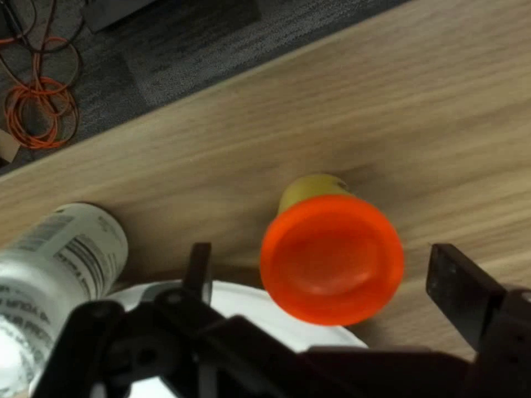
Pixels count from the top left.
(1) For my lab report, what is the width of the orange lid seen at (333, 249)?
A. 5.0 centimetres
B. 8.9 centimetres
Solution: A
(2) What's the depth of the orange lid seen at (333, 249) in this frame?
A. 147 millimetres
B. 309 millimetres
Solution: A
